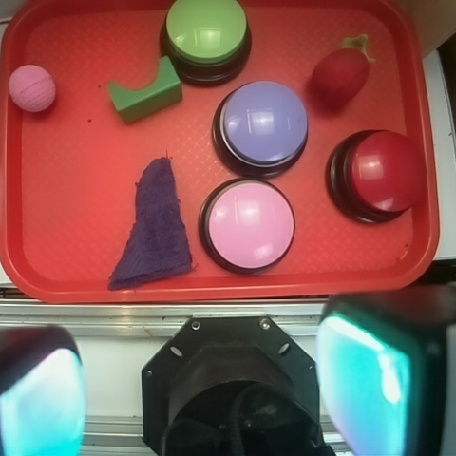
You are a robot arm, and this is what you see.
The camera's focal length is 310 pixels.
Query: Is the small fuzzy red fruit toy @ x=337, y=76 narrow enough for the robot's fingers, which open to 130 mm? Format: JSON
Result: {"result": true}
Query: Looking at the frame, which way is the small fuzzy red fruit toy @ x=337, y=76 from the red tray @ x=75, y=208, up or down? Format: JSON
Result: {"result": "up"}
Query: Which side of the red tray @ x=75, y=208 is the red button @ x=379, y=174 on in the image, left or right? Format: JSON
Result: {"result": "right"}
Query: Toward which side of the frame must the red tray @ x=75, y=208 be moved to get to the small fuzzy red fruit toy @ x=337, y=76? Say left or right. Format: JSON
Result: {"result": "right"}
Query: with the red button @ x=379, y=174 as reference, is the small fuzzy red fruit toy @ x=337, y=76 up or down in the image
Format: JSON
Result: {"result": "up"}
